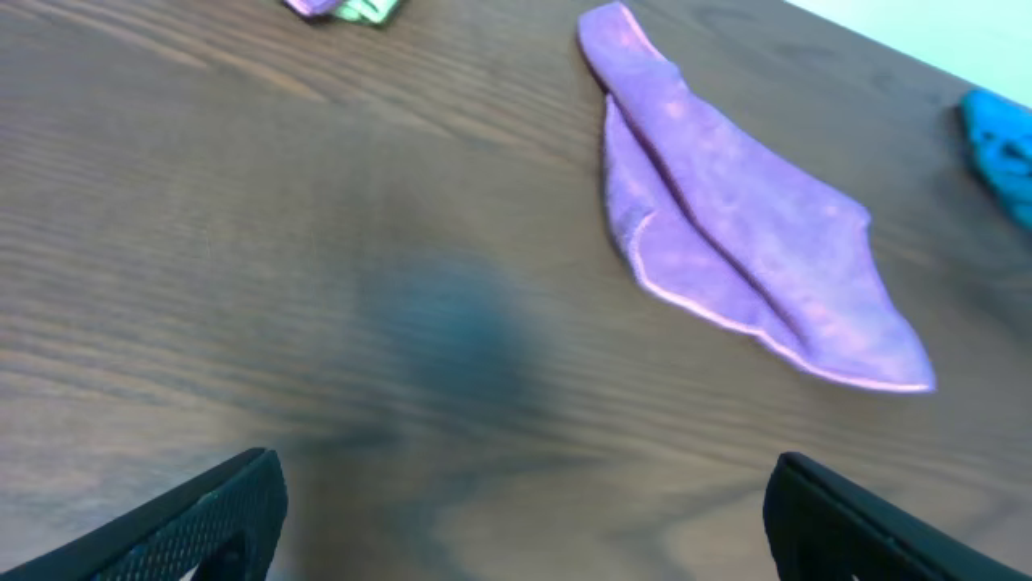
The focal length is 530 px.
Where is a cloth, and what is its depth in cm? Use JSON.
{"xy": [739, 236], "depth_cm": 32.9}
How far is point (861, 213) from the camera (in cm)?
40.3
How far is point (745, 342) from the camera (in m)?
0.325
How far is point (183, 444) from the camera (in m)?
0.200
